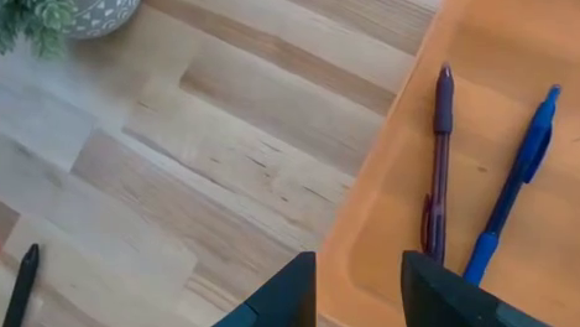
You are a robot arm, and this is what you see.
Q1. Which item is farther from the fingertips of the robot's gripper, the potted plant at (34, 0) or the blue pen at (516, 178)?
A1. the potted plant

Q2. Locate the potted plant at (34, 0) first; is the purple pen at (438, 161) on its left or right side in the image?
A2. right

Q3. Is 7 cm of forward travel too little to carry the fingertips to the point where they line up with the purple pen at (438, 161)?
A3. yep

